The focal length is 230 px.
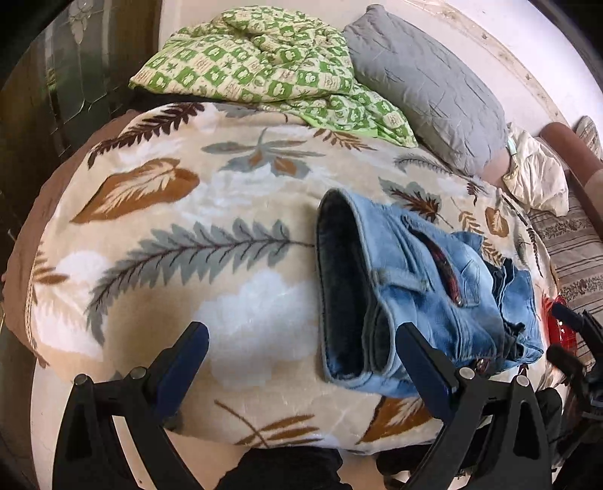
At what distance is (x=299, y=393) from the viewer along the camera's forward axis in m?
0.166

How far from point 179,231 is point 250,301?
101 mm

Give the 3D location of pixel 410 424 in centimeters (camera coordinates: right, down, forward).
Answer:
(11.2, 16.7, 17.1)

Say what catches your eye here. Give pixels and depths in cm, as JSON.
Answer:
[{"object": "leaf-print blanket", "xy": [181, 234], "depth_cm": 20.5}, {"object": "waistband", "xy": [339, 287], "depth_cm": 21.4}, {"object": "green quilt", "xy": [264, 64], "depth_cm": 34.7}]

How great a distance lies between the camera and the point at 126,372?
0.136 metres

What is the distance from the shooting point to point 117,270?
170mm

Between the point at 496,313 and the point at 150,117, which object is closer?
the point at 496,313

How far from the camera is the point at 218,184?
0.254 metres

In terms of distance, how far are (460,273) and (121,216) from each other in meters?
0.385

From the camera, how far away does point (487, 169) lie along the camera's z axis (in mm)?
580

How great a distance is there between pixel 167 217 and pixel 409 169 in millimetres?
448

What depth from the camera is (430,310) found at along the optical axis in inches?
5.92

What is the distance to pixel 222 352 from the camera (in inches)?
6.54

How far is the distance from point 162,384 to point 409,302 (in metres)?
0.145

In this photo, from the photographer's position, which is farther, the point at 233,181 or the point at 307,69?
the point at 307,69

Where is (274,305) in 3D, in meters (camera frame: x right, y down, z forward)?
(-0.022, 0.039, 0.194)

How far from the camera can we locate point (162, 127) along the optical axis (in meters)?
0.288

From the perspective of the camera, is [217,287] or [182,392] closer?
[182,392]
